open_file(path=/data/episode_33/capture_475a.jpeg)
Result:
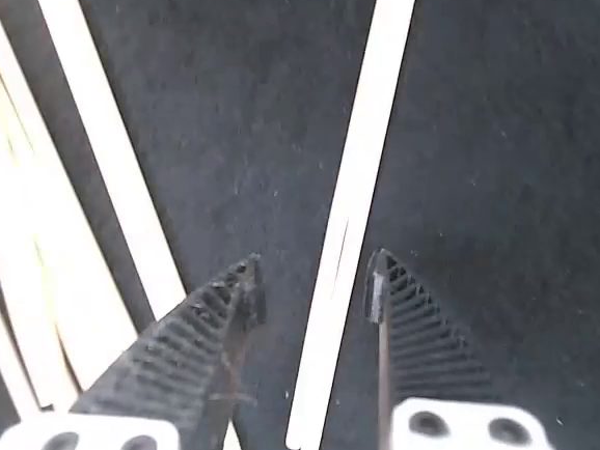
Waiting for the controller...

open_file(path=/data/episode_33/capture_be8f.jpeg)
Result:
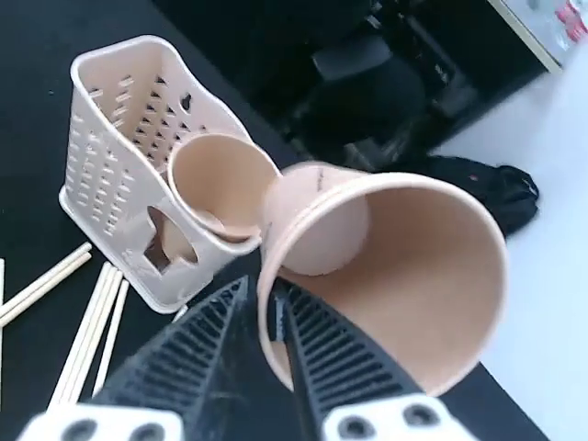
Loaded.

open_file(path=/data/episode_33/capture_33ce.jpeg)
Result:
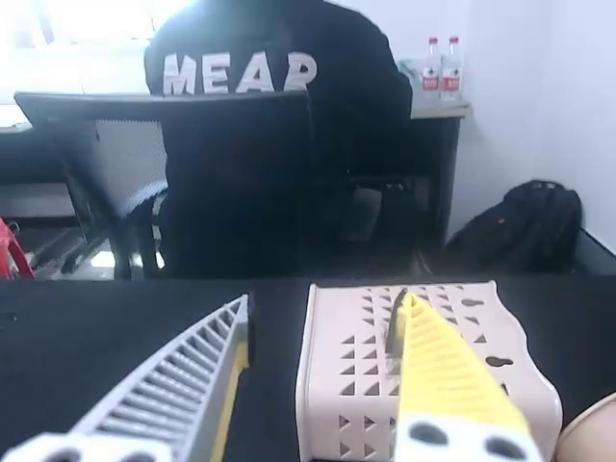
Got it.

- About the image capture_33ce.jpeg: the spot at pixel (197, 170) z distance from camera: 68.0 cm
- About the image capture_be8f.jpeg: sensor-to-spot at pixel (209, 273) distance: 29.9 cm
